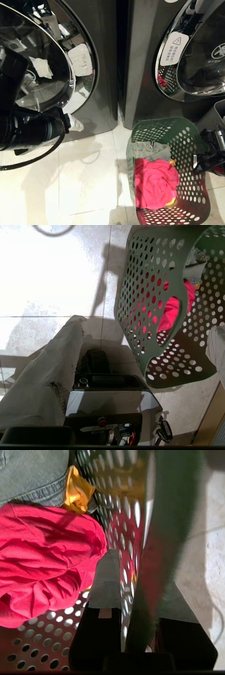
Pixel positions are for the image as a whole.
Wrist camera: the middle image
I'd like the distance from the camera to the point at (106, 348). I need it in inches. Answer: 31.7
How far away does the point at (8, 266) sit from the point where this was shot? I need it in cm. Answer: 59.3
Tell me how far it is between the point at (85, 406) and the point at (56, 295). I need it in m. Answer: 0.354
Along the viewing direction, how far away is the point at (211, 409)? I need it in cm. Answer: 104.4
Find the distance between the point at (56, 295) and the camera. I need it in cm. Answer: 66.6
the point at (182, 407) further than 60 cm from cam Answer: Yes.
